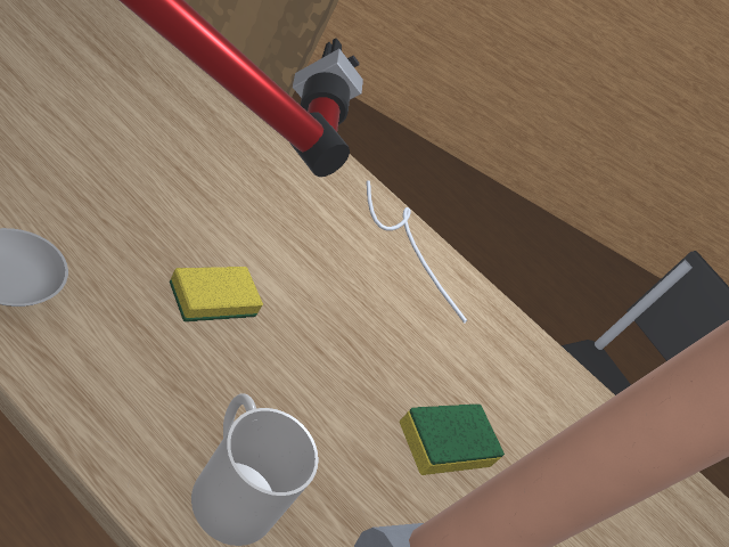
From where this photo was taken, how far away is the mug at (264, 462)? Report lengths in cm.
71.4 centimetres.
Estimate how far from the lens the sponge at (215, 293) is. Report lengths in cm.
83.2 centimetres.
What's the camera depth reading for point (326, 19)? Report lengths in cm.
273.6 centimetres.
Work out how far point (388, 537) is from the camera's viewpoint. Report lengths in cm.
51.8 centimetres.
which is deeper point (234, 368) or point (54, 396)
Point (234, 368).
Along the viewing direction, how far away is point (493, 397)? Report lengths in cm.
97.4 centimetres.
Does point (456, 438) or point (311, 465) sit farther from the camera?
Point (456, 438).
